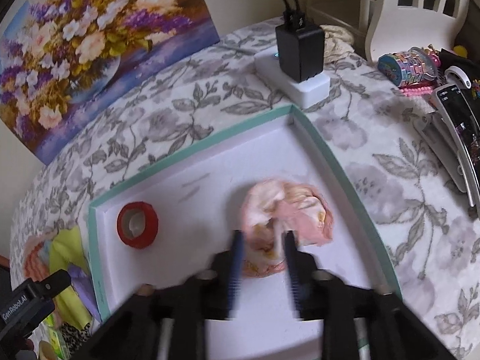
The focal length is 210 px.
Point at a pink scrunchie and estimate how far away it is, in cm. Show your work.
Location: (288, 213)
Edges: (241, 229), (333, 225)
Apparent span = sqrt((333 - 241)^2 + (229 - 225)^2) = 92 px
True span: about 7.6 cm
Distance from the camera = focal length * true span / apparent span = 210 * 7.6 / 92 = 17.3 cm
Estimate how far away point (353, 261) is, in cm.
15.9
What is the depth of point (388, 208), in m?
0.174
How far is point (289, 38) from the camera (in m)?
0.170
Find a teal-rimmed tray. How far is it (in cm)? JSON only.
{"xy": [197, 147], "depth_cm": 21.1}
